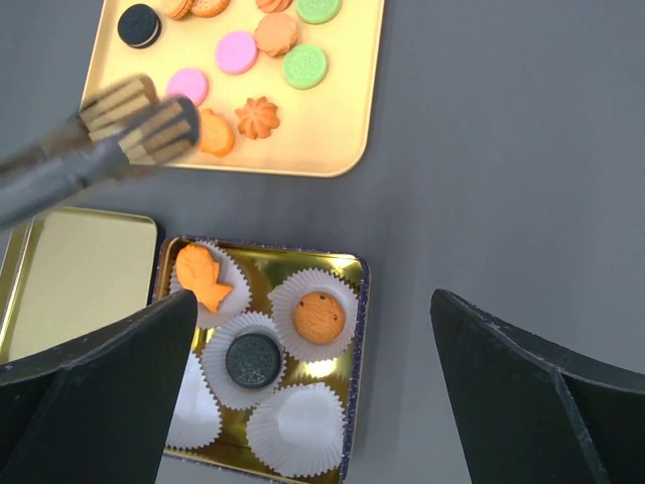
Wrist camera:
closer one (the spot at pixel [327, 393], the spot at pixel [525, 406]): spot at pixel [525, 406]
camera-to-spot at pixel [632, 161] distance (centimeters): 30.6
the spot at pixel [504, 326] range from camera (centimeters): 10.6
